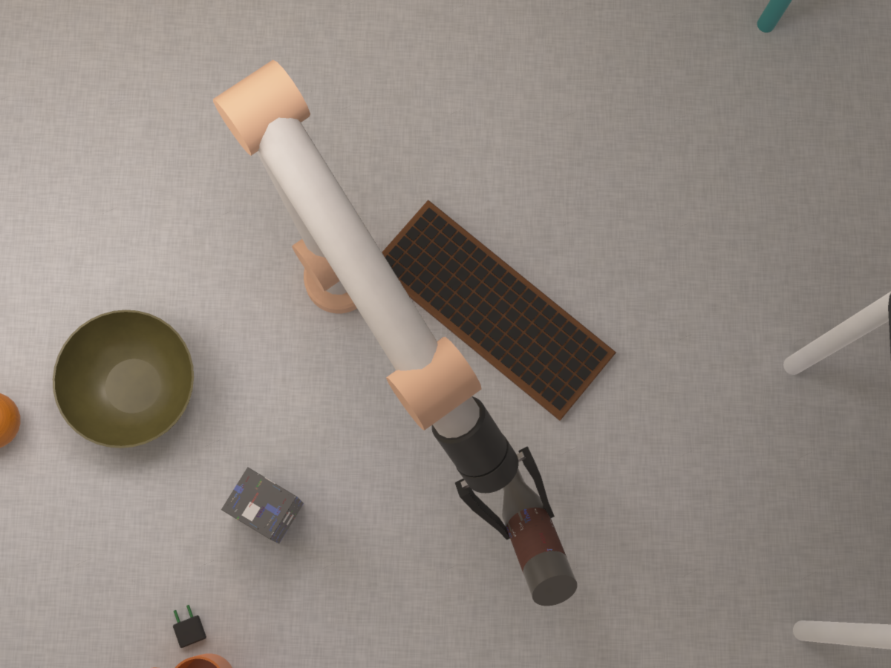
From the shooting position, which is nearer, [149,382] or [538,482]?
[538,482]

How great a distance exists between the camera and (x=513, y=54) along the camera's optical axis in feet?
6.548

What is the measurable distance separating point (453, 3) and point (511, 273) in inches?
17.39

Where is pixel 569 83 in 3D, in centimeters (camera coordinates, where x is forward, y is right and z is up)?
(198.9, 19.0, 38.3)

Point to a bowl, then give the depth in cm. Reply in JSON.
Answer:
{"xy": [123, 378], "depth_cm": 187.2}

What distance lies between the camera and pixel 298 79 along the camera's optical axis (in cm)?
197.7

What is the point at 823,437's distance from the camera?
1.890 meters

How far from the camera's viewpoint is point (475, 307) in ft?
6.230

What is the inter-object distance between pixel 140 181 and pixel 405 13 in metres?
0.478

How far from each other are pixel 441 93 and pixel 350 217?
1.819 ft

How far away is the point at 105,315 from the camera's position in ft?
5.988

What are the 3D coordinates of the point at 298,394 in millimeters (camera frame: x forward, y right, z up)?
(1879, -212, -87)

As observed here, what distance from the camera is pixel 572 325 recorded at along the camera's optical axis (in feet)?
6.217

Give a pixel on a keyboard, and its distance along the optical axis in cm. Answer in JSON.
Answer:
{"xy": [496, 310], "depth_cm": 189.9}

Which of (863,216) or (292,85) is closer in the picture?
(292,85)

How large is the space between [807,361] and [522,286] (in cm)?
41.7

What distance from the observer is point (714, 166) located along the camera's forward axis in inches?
77.53

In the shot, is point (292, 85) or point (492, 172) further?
point (492, 172)

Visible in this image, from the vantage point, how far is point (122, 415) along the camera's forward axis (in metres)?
1.860
